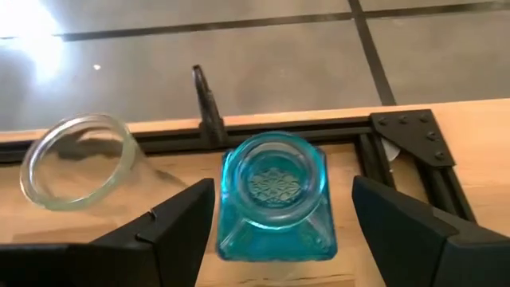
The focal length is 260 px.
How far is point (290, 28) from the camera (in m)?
1.649
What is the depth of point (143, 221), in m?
0.068
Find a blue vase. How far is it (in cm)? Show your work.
Pixel: (275, 222)
Endpoints: (276, 131), (276, 260)
Apparent size = 260 - 131 = 129 px
True size: about 5.4 cm
Distance = focal length * true size / apparent size = 260 * 5.4 / 129 = 10.9 cm
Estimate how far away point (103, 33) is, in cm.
172.2
